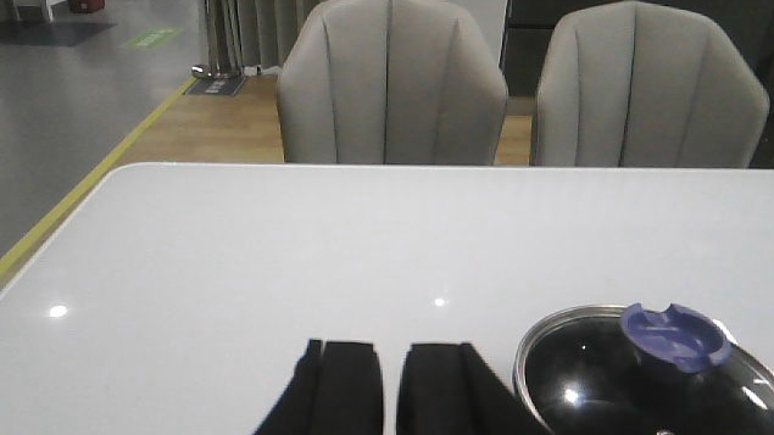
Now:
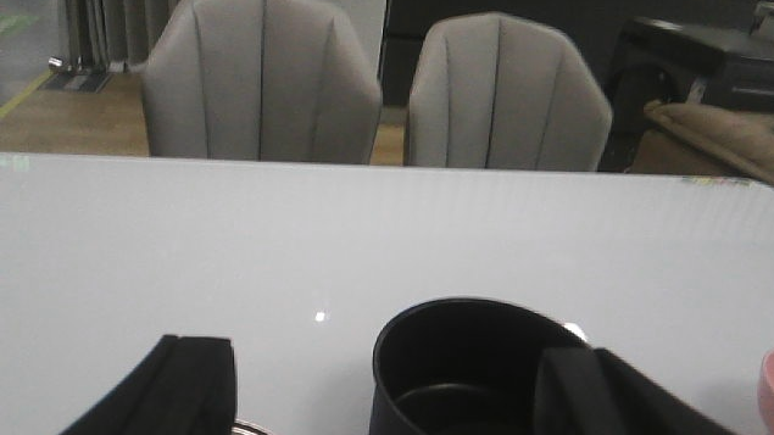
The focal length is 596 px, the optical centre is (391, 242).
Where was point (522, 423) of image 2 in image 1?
out of view
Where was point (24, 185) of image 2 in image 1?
[180, 193]
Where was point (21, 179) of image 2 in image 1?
[176, 187]
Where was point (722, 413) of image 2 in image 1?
out of view
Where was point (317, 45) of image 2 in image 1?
[442, 44]
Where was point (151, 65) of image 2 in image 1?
[285, 74]
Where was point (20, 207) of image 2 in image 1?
[176, 214]
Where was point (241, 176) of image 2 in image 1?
[371, 180]
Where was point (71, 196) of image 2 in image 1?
[219, 203]
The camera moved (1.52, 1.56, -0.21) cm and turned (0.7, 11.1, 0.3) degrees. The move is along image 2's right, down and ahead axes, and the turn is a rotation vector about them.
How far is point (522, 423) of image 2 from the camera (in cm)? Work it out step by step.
Match in image 1: out of view, so can't triangulate
Depth by eye ≈ 47.3 cm
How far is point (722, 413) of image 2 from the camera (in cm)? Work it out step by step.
Match in image 1: out of view, so can't triangulate
Depth by eye ≈ 51.5 cm
